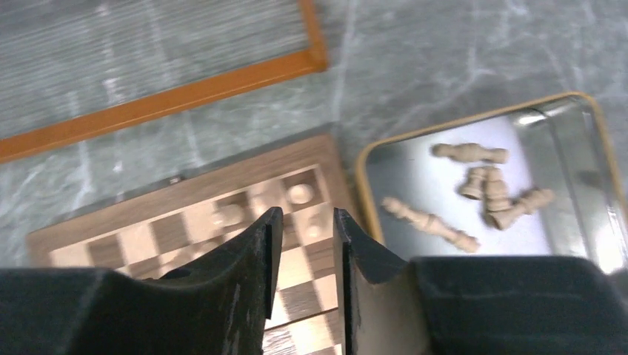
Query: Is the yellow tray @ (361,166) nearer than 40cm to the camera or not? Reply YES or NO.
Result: YES.
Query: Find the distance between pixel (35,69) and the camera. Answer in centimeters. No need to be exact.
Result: 31cm.
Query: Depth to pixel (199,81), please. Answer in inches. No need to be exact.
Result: 11in.
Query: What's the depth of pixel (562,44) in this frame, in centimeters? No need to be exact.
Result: 29cm.
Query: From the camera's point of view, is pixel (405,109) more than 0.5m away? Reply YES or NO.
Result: NO.
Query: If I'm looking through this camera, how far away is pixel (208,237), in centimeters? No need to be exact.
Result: 28cm.
